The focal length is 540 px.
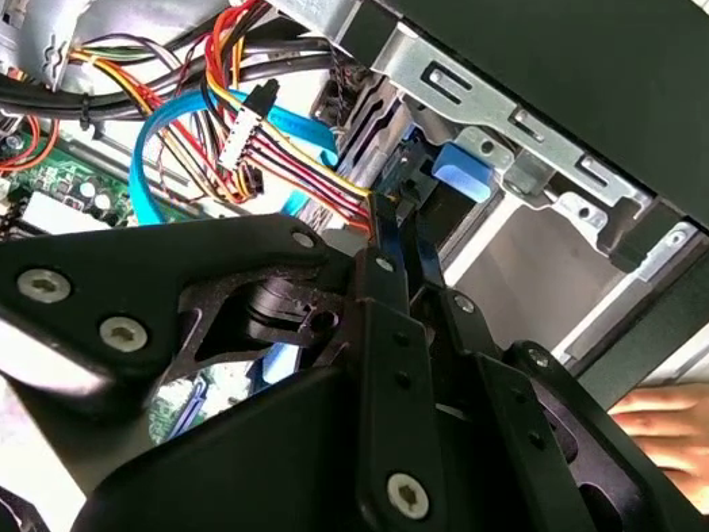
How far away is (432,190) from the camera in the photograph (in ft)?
0.51

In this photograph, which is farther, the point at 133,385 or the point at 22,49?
the point at 22,49

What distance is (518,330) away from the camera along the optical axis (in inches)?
8.92

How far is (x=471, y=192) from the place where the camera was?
149 mm

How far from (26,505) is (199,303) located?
0.36m

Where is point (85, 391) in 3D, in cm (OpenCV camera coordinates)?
(-3.4, 1.6, 6.7)

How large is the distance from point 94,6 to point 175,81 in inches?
3.18

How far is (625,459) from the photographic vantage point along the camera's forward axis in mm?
98

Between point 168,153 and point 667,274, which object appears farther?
point 168,153

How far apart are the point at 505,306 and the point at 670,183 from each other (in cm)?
11.9

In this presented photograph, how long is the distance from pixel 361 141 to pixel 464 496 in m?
0.15

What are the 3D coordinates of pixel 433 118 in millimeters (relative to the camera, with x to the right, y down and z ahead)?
(24, -44, 161)

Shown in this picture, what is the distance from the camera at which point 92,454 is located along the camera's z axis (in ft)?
0.22

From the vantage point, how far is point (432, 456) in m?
0.07

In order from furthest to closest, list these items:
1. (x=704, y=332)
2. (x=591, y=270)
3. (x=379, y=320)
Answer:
(x=704, y=332) > (x=591, y=270) > (x=379, y=320)

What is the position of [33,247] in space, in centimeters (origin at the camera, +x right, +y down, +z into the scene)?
(-4.6, -0.3, 7.6)

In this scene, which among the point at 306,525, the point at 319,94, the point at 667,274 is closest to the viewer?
the point at 306,525

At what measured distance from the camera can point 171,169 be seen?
0.30m

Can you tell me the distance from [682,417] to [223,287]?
39.1 centimetres

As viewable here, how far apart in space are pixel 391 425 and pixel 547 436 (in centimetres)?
3.1

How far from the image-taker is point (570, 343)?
6.56 inches

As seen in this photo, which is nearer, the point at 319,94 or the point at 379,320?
the point at 379,320

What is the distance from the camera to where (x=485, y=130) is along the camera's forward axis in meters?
0.14
